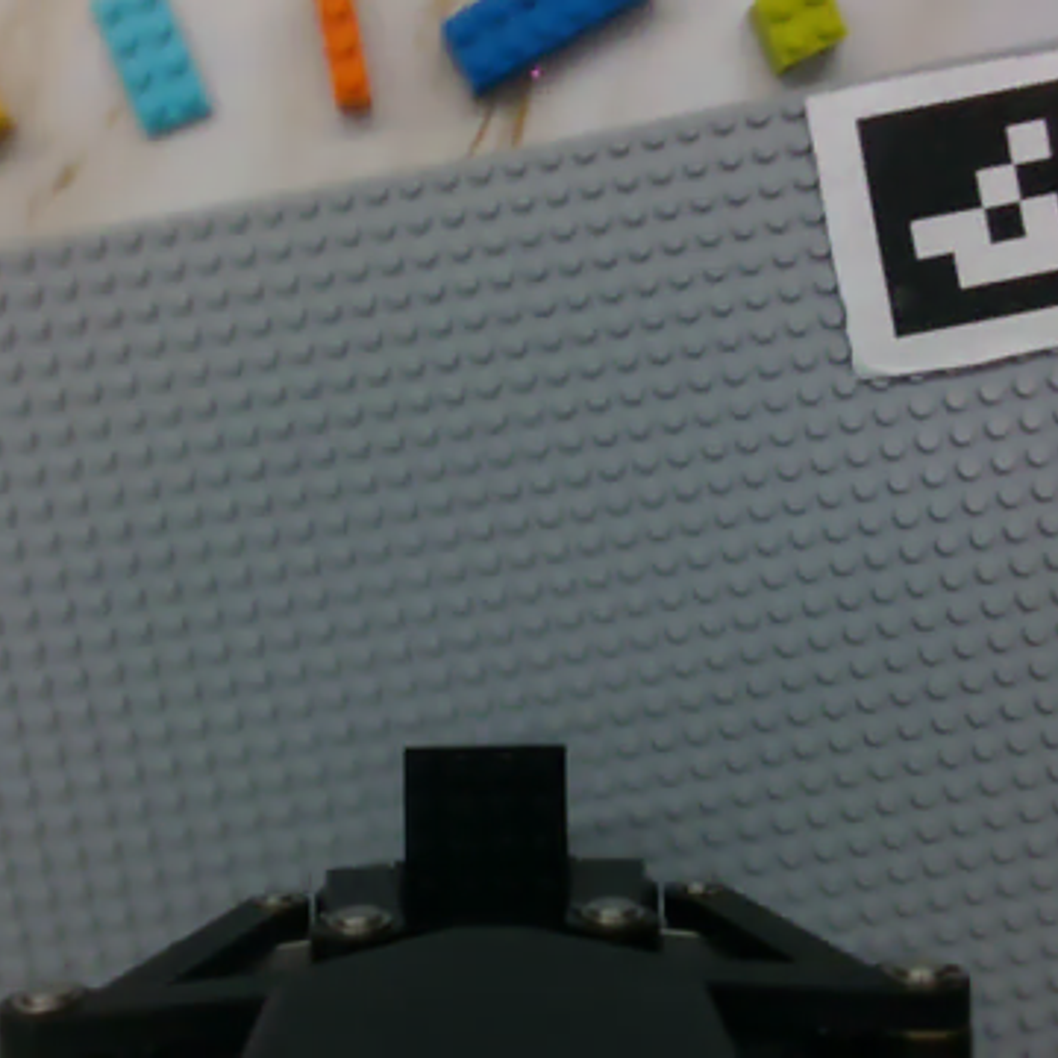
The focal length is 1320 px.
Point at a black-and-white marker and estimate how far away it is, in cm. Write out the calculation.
Position in the image: (980, 163)
Opposite edges: (960, 69), (1012, 352)
Apparent size = sqrt((1012 - 960)**2 + (352 - 69)**2) = 288 px
Real size ~ 6.5 cm
Depth = focal length * real size / apparent size = 1320 * 6.5 / 288 = 29.8 cm
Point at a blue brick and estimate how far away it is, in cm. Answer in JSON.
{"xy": [168, 101], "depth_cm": 29.6}
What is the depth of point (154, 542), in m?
0.300
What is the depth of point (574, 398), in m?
0.303
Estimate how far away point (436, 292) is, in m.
0.299
